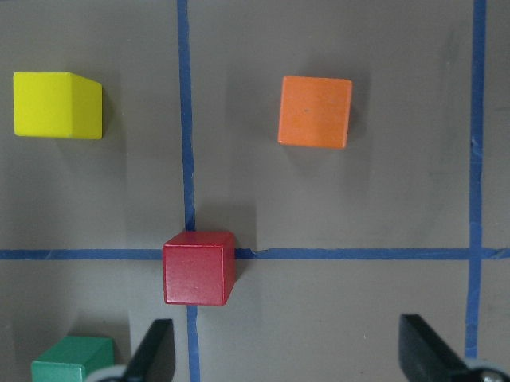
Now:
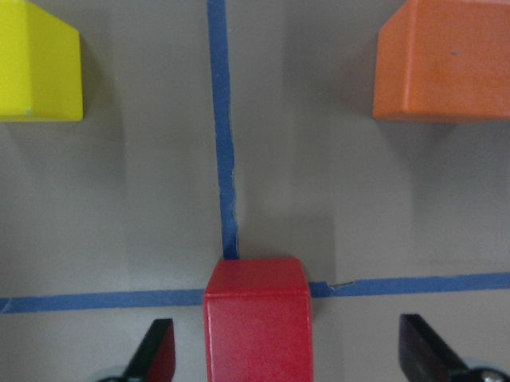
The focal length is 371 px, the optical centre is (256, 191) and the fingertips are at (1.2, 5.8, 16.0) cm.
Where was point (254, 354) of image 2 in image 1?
[191, 283]
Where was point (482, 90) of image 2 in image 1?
[322, 131]
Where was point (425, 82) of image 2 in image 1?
[289, 126]
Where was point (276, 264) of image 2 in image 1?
[217, 234]
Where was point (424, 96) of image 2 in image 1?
[288, 134]
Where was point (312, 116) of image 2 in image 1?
[243, 141]
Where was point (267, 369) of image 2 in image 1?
[198, 293]
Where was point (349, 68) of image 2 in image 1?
[266, 112]
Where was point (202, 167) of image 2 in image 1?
[173, 171]
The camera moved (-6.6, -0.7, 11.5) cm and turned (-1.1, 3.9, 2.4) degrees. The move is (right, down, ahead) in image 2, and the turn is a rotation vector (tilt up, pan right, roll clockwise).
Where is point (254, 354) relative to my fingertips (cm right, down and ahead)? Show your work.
Same point in image 1: (191, 283)
Lens distortion: small
Without the rotation = (191, 283) rotated by (1.1, -3.9, -2.4) degrees = (169, 280)
Parallax in x = 169 - 254 = -85 px
Pixels from centre = 169 - 256 = -87 px
Depth = (focal length · move right - pixels from centre · move ahead) / parallax = (371 · (-6.6) - (-87) · 11.5) / (-85) = (-2448.6 - (-1000.5)) / (-85) = -1448.1 / (-85) = 17.0 cm
Right of the camera = (x - centre x) · depth / focal length = (254 - 256) · 17.0 / 371 = -0.1 cm
Down from the camera = (y - centre y) · depth / focal length = (354 - 191) · 17.0 / 371 = 7.5 cm
From the fingertips = (right, down, depth) - fingertips = (-0.1, 7.5, 17.0) - (1.2, 5.8, 16.0) = (-1.3, 1.7, 1.0) cm
Would closing now pinch that exact spot? no
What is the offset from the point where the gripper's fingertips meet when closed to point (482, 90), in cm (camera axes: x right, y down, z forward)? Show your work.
Same point in image 1: (322, 131)
Lens distortion: small
Without the rotation = (322, 131) rotated by (1.1, -3.9, -2.4) degrees = (294, 122)
Parallax in x = 294 - 482 = -188 px
Pixels from centre = 294 - 256 = 38 px
Depth = (focal length · move right - pixels from centre · move ahead) / parallax = (371 · (-6.6) - 38 · 11.5) / (-188) = (-2448.6 - 437) / (-188) = -2885.6 / (-188) = 15.3 cm
Right of the camera = (x - centre x) · depth / focal length = (482 - 256) · 15.3 / 371 = 9.3 cm
Down from the camera = (y - centre y) · depth / focal length = (90 - 191) · 15.3 / 371 = -4.2 cm
From the fingertips = (right, down, depth) - fingertips = (9.3, -4.2, 15.3) - (1.2, 5.8, 16.0) = (8.1, -10.0, -0.7) cm
Would closing now pinch that exact spot? no
